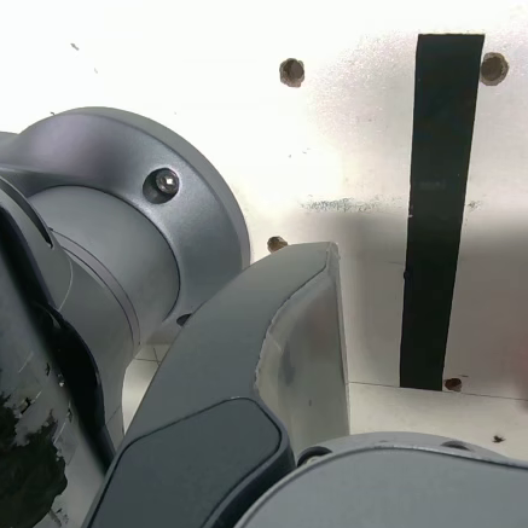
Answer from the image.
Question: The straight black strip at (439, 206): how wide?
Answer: 0.8 in.

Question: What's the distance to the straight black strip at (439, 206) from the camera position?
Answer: 6.8 in.

